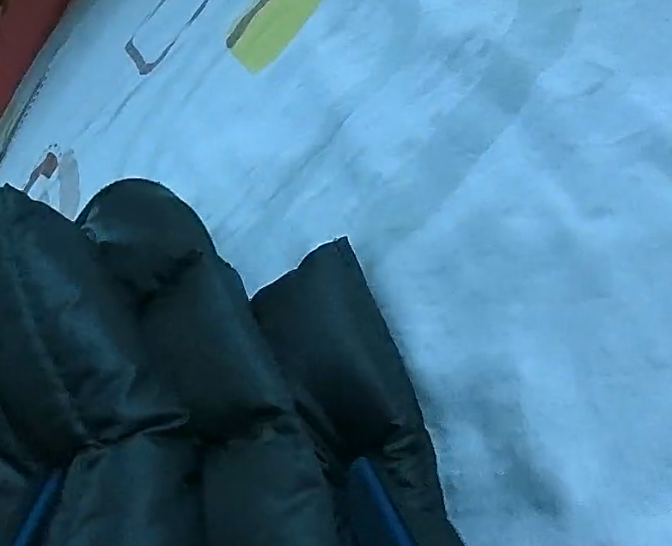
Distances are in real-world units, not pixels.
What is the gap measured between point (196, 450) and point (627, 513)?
3.38 inches

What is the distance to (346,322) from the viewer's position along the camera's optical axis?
11.7 centimetres

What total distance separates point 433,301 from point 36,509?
0.097 metres

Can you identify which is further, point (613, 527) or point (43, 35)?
point (43, 35)

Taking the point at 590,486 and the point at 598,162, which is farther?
the point at 598,162

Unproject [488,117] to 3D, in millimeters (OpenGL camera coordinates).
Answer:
(42, 41, -133)

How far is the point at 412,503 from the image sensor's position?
9.5 cm

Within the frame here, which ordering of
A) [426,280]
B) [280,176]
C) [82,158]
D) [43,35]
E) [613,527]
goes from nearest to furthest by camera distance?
[613,527], [426,280], [280,176], [82,158], [43,35]

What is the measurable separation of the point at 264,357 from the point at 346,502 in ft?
0.115

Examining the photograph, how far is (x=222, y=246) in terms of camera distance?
188mm

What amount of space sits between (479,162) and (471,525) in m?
0.085

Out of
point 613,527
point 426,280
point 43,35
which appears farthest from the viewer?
point 43,35

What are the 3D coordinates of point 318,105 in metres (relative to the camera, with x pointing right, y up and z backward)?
(-0.004, 0.061, -0.185)

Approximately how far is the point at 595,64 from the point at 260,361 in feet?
0.365

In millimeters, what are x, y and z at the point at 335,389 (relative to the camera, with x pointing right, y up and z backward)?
(0, -24, -110)

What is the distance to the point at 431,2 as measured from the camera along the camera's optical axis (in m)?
0.166

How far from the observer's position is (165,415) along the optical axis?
0.098 metres

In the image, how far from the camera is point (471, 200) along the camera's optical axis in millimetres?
127

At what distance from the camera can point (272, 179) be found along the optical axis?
185 mm

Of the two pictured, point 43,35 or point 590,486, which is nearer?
point 590,486

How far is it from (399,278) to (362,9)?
120mm

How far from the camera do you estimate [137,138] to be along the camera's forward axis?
0.954 ft

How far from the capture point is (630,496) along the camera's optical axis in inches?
3.05
